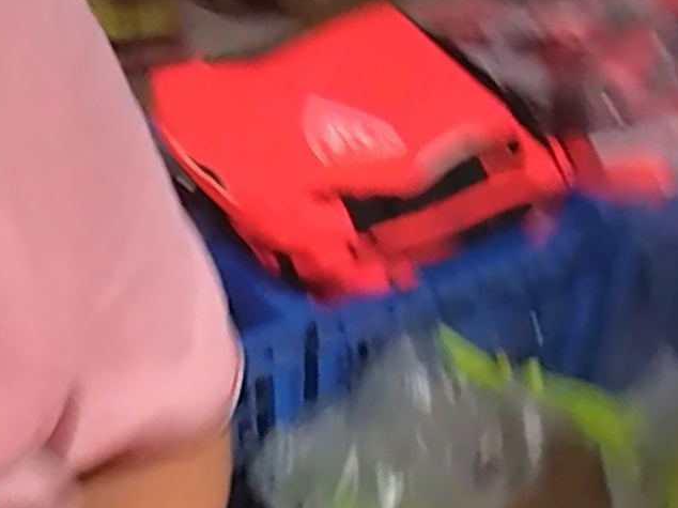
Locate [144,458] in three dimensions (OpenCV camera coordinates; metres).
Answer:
(-0.071, 0.074, 0.293)

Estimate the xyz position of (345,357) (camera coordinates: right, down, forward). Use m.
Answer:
(0.010, 0.143, 1.109)

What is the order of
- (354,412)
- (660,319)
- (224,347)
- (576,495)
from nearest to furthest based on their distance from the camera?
(224,347) < (354,412) < (576,495) < (660,319)

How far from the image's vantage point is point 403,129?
1261 mm

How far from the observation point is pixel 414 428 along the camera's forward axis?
102.4 cm

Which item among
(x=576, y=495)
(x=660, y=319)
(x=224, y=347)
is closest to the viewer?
(x=224, y=347)

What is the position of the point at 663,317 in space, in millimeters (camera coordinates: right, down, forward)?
(534, 104, 1324)

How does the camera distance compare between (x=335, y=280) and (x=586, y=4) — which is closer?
(x=335, y=280)

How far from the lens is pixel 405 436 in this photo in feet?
3.345

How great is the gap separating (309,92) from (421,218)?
0.291 meters

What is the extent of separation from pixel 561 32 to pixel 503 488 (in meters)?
0.809

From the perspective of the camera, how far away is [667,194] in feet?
4.691

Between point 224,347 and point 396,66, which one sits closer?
point 224,347

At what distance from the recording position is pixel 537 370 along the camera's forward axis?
132.3cm

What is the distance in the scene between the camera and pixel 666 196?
4.711ft

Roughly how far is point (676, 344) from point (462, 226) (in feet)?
1.371

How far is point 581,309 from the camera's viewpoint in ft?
4.441

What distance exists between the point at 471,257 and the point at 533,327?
0.734 ft

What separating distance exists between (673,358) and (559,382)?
0.608 feet

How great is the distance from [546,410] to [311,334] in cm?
41.4

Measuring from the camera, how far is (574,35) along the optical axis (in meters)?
1.417

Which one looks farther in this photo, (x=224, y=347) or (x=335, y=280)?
(x=335, y=280)

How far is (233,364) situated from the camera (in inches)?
12.83
